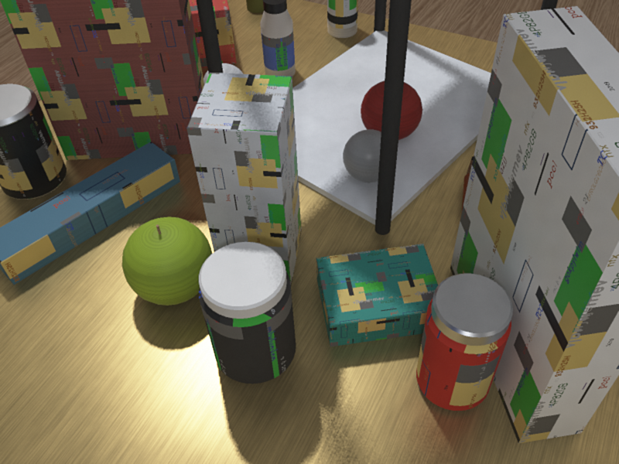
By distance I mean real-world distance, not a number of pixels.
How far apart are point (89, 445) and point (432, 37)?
709 millimetres

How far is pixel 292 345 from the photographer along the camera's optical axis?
1.798ft

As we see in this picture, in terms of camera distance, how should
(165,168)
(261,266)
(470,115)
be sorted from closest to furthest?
(261,266) < (165,168) < (470,115)

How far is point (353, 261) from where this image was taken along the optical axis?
600 mm

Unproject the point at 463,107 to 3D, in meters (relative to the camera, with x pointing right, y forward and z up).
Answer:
(0.193, 0.798, 0.157)

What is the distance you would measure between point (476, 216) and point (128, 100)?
40.4 cm

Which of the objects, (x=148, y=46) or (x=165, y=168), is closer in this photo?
(x=148, y=46)

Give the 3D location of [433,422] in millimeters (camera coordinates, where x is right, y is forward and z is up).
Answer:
(103, 526, -158)

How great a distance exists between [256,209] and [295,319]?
0.118 m

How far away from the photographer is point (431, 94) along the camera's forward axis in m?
0.817

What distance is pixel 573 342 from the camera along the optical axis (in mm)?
401

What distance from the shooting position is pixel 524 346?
0.471m

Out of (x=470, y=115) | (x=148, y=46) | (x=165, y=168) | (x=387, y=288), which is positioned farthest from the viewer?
(x=470, y=115)

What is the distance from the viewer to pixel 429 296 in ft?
1.868

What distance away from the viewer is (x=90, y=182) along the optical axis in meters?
0.684

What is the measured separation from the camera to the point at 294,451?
20.20 inches

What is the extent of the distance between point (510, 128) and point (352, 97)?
1.298ft

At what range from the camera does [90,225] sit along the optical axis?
66.9 cm

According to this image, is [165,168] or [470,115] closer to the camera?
[165,168]

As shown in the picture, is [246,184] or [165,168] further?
[165,168]

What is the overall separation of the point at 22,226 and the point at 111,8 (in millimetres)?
236

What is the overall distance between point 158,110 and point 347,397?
0.386 metres

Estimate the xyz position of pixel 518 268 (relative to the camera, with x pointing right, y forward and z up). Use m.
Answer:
(0.152, 0.465, -0.027)
